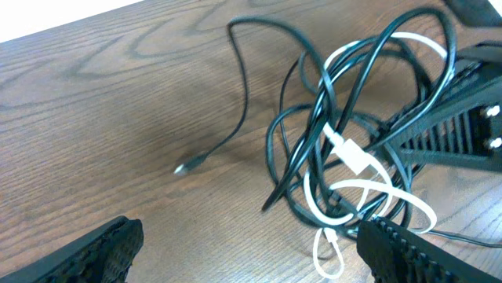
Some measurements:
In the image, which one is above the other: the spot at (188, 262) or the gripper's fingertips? The gripper's fingertips
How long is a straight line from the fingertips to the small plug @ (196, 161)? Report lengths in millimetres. Approximately 265 mm
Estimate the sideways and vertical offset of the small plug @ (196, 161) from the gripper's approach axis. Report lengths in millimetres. 77 mm to the left and 105 mm down
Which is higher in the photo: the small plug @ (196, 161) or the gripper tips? The small plug @ (196, 161)
